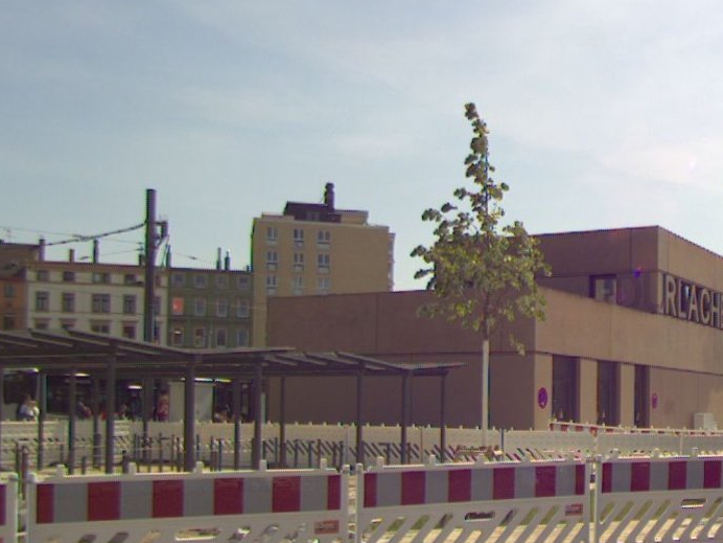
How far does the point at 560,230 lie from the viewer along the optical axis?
36530 millimetres

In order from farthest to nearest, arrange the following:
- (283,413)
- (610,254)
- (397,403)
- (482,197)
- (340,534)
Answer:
(610,254) → (283,413) → (397,403) → (482,197) → (340,534)

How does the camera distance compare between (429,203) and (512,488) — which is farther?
(429,203)

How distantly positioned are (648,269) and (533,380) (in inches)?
389

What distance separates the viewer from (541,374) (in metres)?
27.1

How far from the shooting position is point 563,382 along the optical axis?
2897cm

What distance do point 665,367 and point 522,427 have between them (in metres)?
13.3

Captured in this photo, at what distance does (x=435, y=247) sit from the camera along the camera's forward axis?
15.6 meters

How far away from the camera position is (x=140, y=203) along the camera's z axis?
29.5 metres

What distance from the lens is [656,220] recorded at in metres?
34.8

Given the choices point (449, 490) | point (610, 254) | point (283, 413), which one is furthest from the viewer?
point (610, 254)

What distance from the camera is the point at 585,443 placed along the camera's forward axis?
23074 mm

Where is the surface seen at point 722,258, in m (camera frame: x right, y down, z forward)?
(14.87, -0.64, 41.05)

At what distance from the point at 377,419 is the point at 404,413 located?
84cm

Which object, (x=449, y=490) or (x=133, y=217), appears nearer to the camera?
(x=449, y=490)

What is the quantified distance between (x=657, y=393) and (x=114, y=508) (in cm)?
2947

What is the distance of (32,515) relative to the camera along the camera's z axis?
23.4 ft

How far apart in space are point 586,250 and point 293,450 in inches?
559

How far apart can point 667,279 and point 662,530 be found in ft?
84.9

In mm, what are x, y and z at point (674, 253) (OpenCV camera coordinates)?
(11229, -730, 36109)

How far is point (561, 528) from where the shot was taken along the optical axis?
11.5m

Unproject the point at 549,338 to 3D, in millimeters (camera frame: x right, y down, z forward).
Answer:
(5064, 1712, 27636)

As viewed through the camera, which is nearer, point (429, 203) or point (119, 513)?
point (119, 513)
